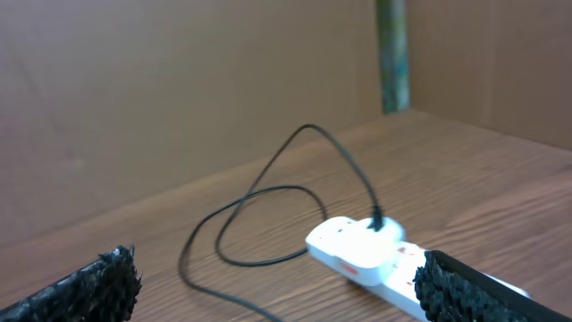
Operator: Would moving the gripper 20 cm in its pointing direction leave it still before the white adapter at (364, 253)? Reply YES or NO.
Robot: NO
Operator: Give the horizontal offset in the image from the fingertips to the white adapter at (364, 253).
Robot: Centering the tool tip on the white adapter at (364, 253) calls for a sideways translation of 0.076 m right.
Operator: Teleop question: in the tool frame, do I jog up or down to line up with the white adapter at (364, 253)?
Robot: In the gripper's own frame, pointing straight at the white adapter at (364, 253) requires the gripper to move down.
